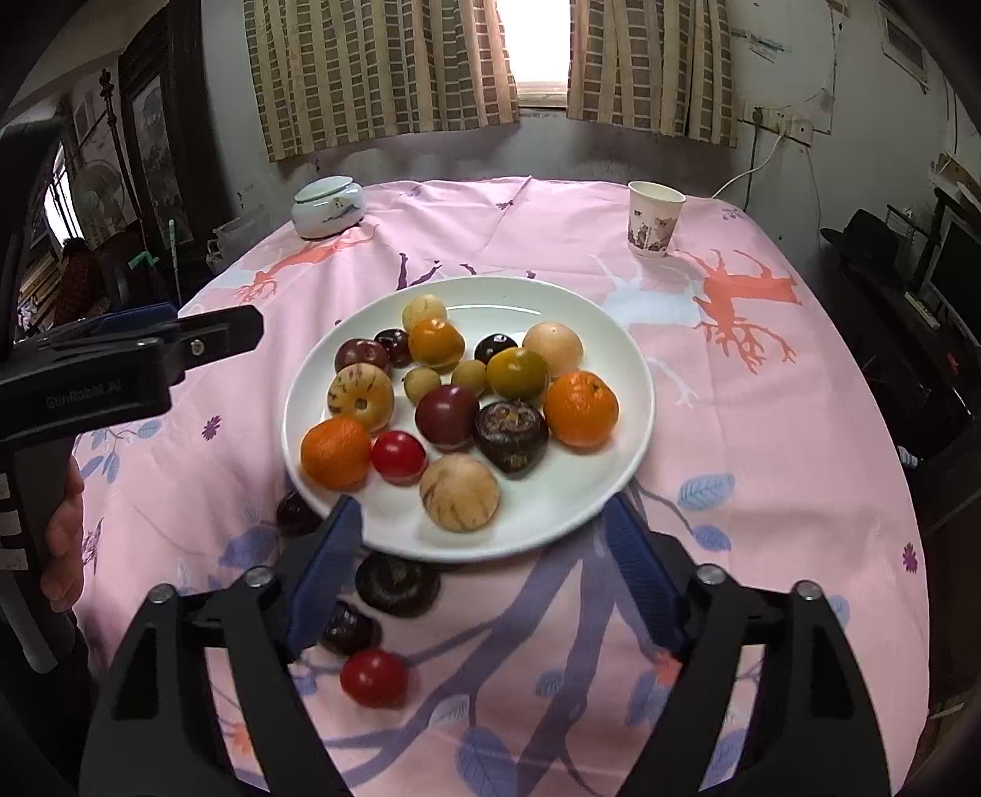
If the paper cup at (655, 206) should be pushed away from the larger dark round fruit at (444, 413), do the fingers go on its right or left side in the camera image?
A. right
B. left
Answer:
B. left
Should a centred tool travel away from or towards the left side of the frame to grab the paper cup at (655, 206)?
A. towards
B. away from
Answer:
B. away from
If this were one lens of a stereo pair, which would show the larger disparity between left and right images: the paper cup at (655, 206) or the larger dark round fruit at (444, 413)?
A. the larger dark round fruit
B. the paper cup
Answer:
A. the larger dark round fruit
